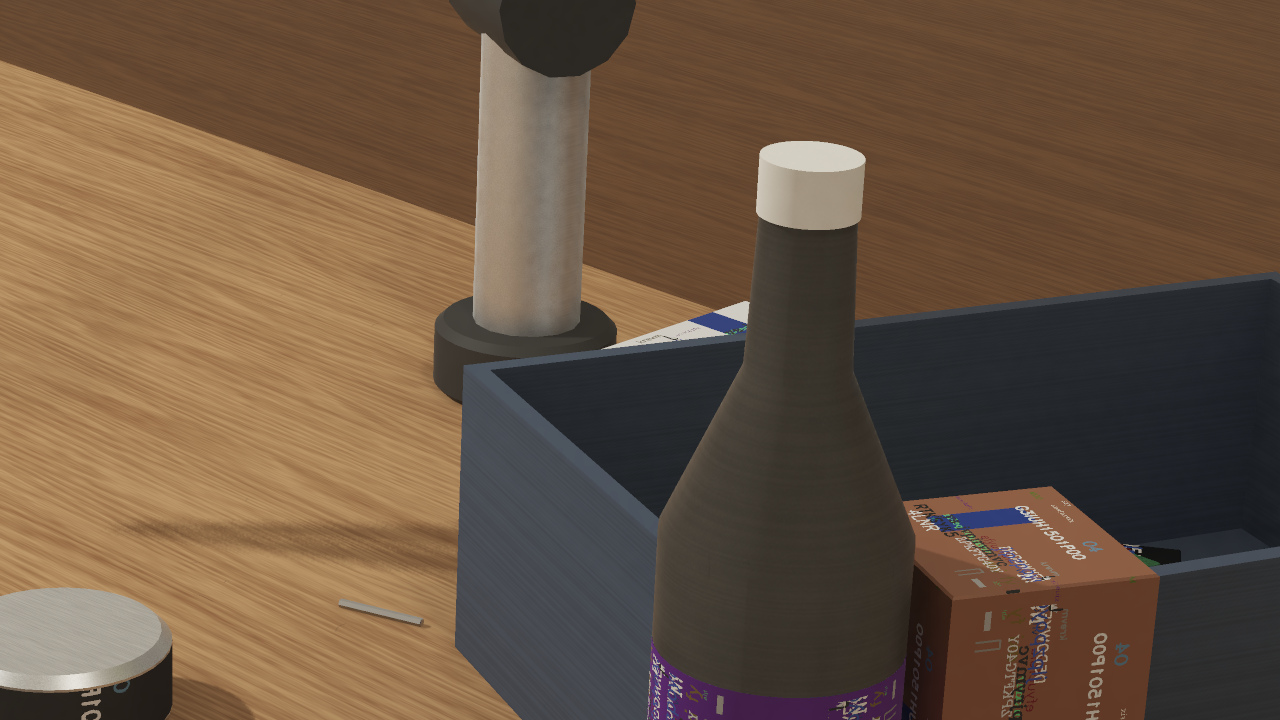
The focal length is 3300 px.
the bottle at (788,491) depth estimate (cm) = 94
3D distance between the bottle at (788,491) and the point at (136,79) (cm) = 386
the point at (621,437) z distance from camera (cm) = 131
distance from camera to the point at (752,466) (cm) = 94
Euclidean distance the point at (772,578) to the point at (752,466) (cm) = 3
camera depth of the point at (112,701) (cm) = 121
